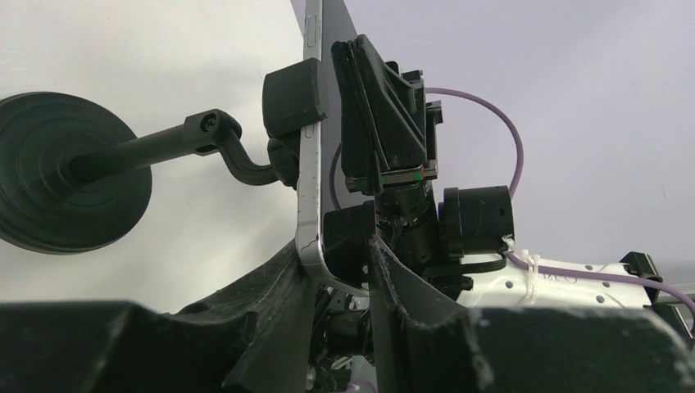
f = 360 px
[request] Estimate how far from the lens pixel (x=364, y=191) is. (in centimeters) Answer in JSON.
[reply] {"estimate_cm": 21.7}
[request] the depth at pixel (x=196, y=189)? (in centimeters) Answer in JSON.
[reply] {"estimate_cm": 35.6}
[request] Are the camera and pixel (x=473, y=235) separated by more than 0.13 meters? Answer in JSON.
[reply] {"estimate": true}
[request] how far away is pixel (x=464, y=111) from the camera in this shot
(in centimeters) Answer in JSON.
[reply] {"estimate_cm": 64.5}
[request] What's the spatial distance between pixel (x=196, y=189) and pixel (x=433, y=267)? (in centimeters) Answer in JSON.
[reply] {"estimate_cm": 24.3}
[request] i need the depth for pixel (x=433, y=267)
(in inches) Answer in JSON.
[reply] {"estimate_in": 12.4}
